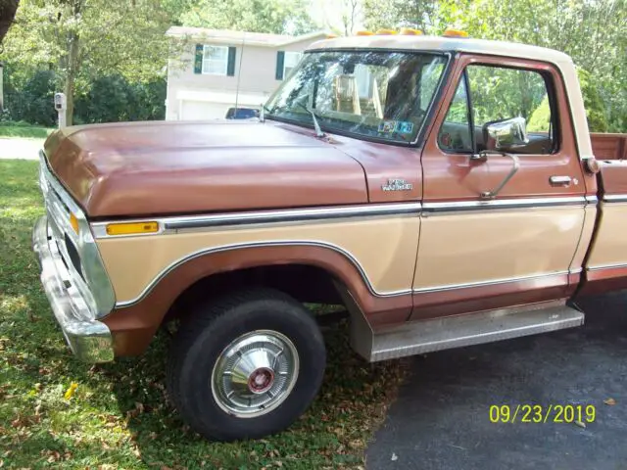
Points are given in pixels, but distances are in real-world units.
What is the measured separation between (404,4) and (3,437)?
81.0ft

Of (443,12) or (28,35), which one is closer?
(443,12)

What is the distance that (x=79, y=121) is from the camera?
28828mm

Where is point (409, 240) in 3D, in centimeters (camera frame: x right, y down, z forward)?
(51, 3, 330)

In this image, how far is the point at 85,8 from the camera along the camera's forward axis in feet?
52.6

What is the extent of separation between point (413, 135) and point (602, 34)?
10168 mm

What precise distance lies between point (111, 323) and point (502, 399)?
8.28ft

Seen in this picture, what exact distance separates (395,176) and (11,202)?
243 inches

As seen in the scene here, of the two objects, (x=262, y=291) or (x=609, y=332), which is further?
(x=609, y=332)

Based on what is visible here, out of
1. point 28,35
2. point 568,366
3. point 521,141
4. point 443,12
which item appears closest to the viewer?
point 521,141

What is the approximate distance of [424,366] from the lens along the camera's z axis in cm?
435

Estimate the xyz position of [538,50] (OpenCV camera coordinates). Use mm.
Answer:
(1383, -1136, 3779)

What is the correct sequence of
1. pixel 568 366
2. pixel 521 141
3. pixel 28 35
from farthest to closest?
pixel 28 35 → pixel 568 366 → pixel 521 141

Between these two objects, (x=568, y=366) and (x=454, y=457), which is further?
(x=568, y=366)

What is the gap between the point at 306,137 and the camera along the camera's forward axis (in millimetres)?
3609

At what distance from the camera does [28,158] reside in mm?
13281

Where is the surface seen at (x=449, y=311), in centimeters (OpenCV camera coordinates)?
(81, 46, 365)

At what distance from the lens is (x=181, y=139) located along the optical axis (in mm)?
3299

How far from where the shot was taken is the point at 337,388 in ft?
12.8

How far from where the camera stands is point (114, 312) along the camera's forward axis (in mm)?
2734

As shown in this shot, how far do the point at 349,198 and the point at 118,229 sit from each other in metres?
1.12

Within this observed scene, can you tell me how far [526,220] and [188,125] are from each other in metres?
2.14

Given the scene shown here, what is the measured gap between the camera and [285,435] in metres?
3.31
